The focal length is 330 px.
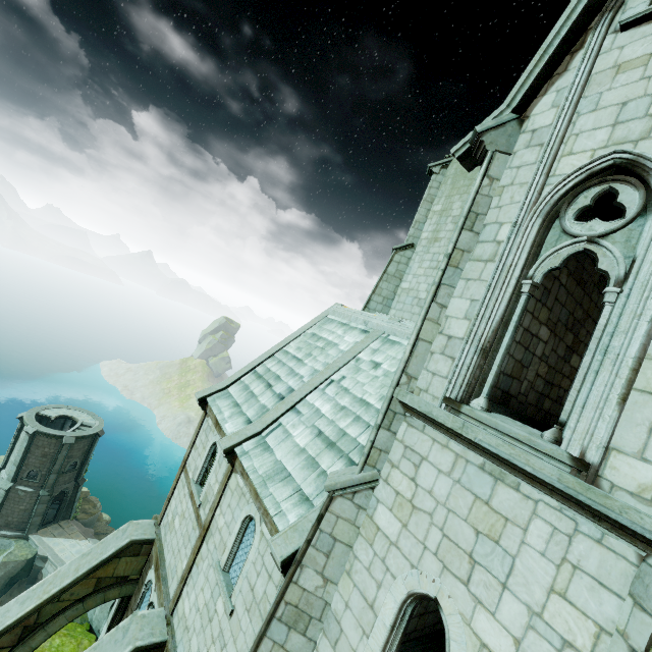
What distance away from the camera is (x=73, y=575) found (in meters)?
11.8

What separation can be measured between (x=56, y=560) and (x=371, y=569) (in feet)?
129

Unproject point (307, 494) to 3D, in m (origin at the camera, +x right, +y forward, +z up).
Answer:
(-0.45, 7.83, -4.05)

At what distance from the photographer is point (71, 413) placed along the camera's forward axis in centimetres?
3594

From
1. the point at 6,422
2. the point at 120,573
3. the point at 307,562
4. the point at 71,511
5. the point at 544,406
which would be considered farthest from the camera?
the point at 6,422

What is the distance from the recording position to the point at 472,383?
508 centimetres

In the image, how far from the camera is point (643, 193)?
428 cm

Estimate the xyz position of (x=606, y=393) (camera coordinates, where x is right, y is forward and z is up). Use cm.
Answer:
(324, 377, -78)

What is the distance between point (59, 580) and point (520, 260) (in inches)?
692

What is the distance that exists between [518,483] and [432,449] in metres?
1.29

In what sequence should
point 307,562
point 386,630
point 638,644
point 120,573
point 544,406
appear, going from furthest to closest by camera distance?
point 120,573 > point 544,406 > point 307,562 > point 386,630 > point 638,644

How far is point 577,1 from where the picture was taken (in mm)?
5402

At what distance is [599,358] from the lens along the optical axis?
3.96m

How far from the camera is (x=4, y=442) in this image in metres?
59.3

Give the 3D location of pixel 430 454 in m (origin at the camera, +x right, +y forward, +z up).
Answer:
(1.68, 5.23, -2.07)

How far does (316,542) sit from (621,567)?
4.37 meters

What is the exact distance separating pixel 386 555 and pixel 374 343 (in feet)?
24.2

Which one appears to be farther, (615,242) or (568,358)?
(568,358)

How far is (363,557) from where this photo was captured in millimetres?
5570

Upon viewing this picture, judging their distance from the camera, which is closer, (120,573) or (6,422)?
(120,573)

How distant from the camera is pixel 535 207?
518cm

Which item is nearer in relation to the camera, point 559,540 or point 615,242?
point 559,540

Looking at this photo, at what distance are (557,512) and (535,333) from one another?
462 centimetres
